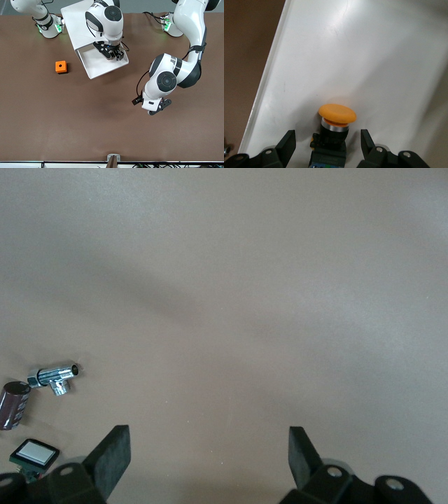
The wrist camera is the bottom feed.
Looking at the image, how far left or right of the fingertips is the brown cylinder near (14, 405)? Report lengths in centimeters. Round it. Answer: 27 cm left, more or less.
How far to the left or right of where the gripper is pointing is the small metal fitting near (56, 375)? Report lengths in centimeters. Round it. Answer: Around 21 cm left.
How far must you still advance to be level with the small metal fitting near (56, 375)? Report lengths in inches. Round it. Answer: That'd be 7 in.
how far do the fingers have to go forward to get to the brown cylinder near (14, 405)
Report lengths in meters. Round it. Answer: About 0.19 m.
